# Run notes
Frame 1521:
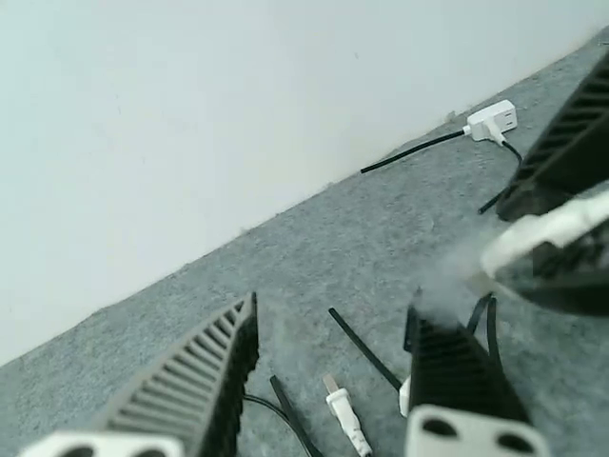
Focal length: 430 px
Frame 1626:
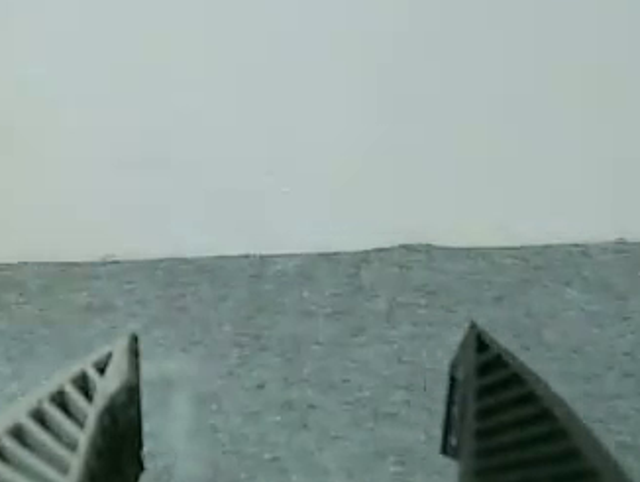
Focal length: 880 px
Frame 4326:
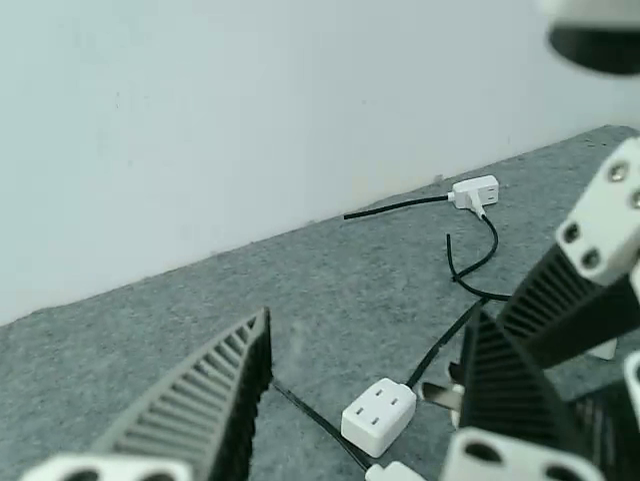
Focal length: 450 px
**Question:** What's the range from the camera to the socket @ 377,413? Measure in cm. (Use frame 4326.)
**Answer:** Roughly 28.3 centimetres from the viewpoint.

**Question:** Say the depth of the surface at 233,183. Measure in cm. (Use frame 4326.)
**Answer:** It's 50.2 centimetres away.

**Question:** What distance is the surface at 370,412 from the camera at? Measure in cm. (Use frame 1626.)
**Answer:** 39.9 centimetres from the camera.

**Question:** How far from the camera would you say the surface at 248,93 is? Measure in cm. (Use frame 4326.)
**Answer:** About 47.0 centimetres.

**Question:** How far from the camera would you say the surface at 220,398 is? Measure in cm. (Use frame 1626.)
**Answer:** 42.9 centimetres from the camera.

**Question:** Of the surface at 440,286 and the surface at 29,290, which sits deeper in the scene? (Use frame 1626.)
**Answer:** It's the surface at 29,290.

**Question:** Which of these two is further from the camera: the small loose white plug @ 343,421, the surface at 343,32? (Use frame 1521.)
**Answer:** The surface at 343,32 is deeper.

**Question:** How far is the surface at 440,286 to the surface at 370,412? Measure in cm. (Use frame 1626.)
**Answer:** Roughly 10.0 centimetres.

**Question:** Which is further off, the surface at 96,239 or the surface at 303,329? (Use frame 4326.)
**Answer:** The surface at 96,239 is more distant.

